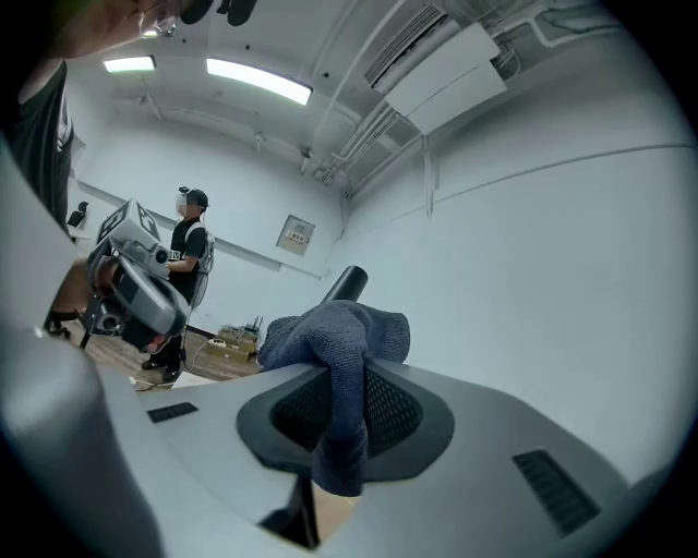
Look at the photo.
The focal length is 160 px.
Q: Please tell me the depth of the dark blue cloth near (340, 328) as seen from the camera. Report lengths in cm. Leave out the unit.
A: 9.8
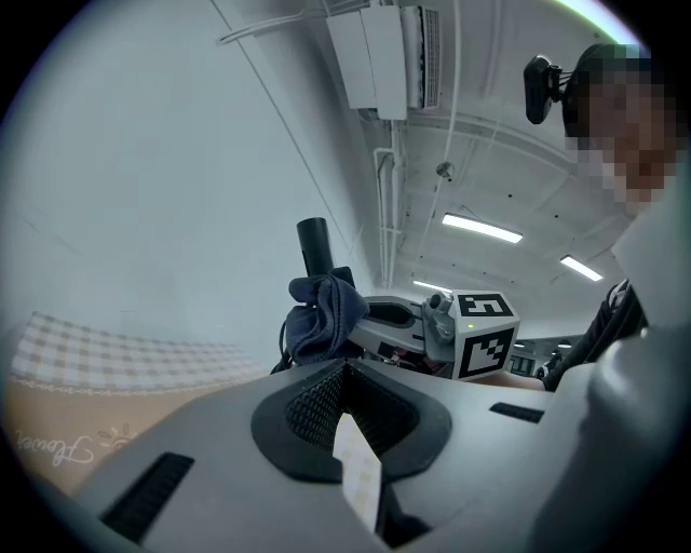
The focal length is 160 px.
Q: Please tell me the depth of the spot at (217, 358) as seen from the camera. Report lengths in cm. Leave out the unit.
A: 61.1
